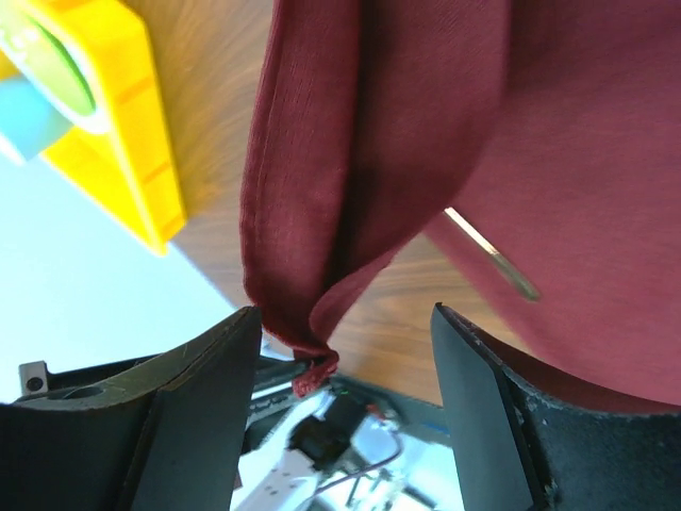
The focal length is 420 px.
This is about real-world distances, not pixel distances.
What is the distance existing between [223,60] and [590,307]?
0.968 feet

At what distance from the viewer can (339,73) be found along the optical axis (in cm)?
15.2

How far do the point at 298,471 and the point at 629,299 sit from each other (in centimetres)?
50.1

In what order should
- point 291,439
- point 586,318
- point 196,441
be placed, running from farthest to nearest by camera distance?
point 291,439, point 586,318, point 196,441

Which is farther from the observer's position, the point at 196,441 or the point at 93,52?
the point at 93,52

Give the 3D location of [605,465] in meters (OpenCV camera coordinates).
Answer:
(0.033, 0.026, 0.054)

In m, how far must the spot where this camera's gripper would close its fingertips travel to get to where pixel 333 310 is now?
0.04

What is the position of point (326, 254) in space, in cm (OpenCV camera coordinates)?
(-1.0, -0.3, 17.6)

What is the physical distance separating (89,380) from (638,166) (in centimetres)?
26.8

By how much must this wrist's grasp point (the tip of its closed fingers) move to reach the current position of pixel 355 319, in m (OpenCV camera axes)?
(0.009, 0.050, 0.344)

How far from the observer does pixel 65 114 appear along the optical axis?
1.547 feet

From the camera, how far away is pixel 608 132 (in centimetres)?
17.5

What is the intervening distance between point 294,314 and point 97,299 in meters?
0.68

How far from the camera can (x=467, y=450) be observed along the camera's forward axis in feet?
0.34

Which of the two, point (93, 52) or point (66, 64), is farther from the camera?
point (66, 64)

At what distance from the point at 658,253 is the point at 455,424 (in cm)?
15.4

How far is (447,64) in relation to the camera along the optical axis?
6.14 inches

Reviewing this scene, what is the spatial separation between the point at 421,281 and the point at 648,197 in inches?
7.30

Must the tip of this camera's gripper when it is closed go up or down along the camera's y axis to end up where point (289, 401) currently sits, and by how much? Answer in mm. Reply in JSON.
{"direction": "down", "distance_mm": 42}

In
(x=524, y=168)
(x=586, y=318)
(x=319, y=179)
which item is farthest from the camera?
(x=586, y=318)

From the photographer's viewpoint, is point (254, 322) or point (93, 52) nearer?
point (254, 322)

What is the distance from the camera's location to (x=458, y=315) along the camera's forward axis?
0.13 metres

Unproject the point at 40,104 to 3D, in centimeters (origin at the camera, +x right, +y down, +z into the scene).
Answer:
(-34.8, -17.8, 46.7)

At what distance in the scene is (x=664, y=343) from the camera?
0.775ft

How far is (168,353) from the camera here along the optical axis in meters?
0.10

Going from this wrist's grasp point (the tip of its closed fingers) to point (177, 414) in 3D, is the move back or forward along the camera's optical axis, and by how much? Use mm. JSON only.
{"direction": "back", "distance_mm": 72}

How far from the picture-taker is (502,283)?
28.3cm
